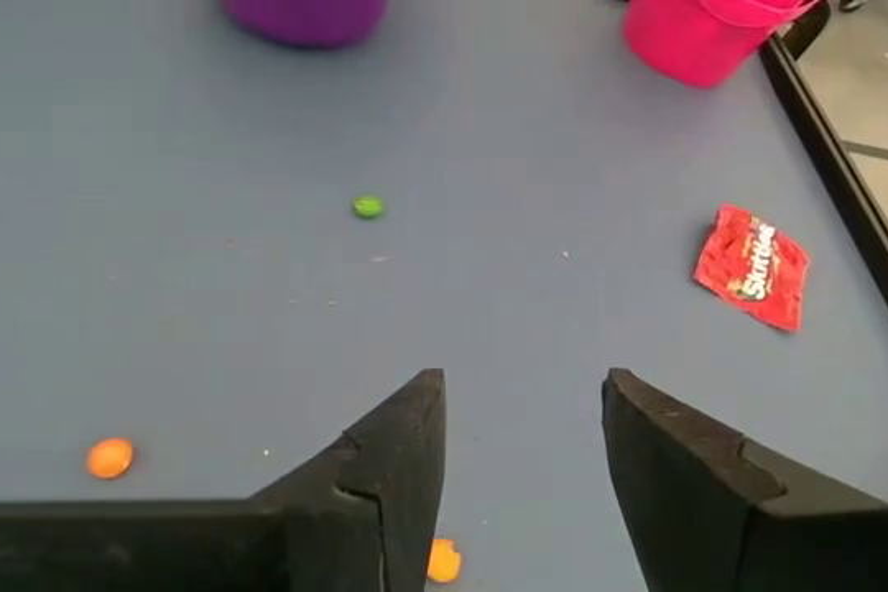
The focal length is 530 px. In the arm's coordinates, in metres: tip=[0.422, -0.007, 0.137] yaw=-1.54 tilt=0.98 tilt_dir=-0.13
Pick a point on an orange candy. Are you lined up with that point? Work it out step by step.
Orange candy: at (109, 457)
Going straight down, the gripper lands at: (424, 528)
Error right in the picture ≈ -0.123 m
Error up in the picture ≈ 0.016 m
Picture right, in the arm's axes = (cos(yaw), sin(yaw)) = (cos(-1.54), sin(-1.54)) = (0.031, -1.000)
Picture up, in the arm's axes = (-sin(yaw), cos(yaw)) = (1.000, 0.031)
Move = error right * picture right + error up * picture up = -0.123 * (0.031, -1.000) + 0.016 * (1.000, 0.031) = (0.012, 0.123) m
New position = tip + move = (0.422, -0.007) + (0.012, 0.123) = (0.434, 0.116) m
Length of the move = sqrt(0.012^2 + 0.123^2) = 0.124 m
Lined up (within 0.02 m)? 0.124 >= 0.02, so no
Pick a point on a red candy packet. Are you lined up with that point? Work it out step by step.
Red candy packet: at (753, 263)
Going straight down, the gripper lands at: (424, 528)
Error right in the picture ≈ 0.207 m
Error up in the picture ≈ 0.172 m
Picture right, in the arm's axes = (cos(yaw), sin(yaw)) = (cos(-1.54), sin(-1.54)) = (0.031, -1.000)
Picture up, in the arm's axes = (-sin(yaw), cos(yaw)) = (1.000, 0.031)
Move = error right * picture right + error up * picture up = 0.207 * (0.031, -1.000) + 0.172 * (1.000, 0.031) = (0.178, -0.202) m
New position = tip + move = (0.422, -0.007) + (0.178, -0.202) = (0.600, -0.209) m
Length of the move = sqrt(0.178^2 + (-0.202)^2) = 0.269 m
Lined up (within 0.02 m)? 0.269 >= 0.02, so no
